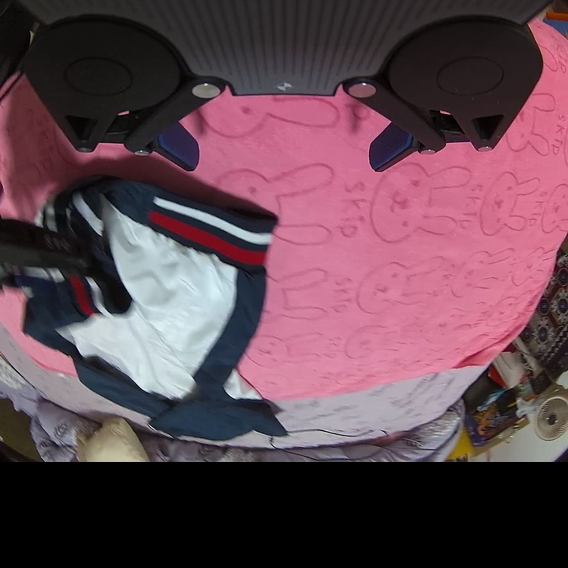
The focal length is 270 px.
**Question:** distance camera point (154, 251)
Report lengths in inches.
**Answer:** 8.2

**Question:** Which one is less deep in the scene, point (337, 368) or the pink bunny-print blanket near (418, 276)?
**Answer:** pink bunny-print blanket near (418, 276)

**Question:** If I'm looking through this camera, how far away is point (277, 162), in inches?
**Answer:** 7.6

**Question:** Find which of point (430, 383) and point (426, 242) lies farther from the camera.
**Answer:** point (430, 383)

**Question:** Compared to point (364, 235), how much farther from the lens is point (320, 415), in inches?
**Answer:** 10.7

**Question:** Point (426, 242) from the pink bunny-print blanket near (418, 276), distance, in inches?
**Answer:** 1.8

